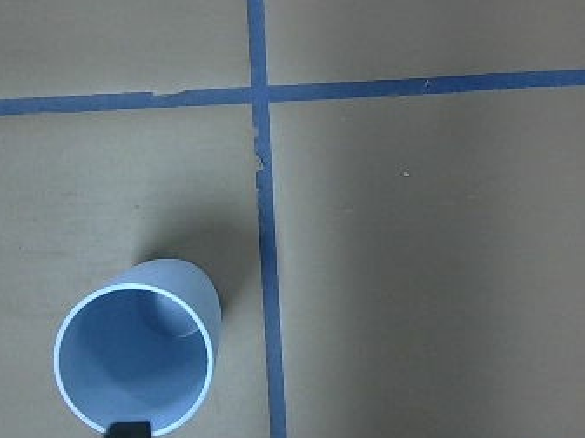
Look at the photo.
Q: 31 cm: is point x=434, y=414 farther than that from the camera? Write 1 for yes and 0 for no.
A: 1
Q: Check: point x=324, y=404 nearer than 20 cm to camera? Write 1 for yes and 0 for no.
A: 0
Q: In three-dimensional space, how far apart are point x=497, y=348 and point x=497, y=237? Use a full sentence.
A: Point x=497, y=237 lies at a distance from point x=497, y=348 of about 7.2 cm.
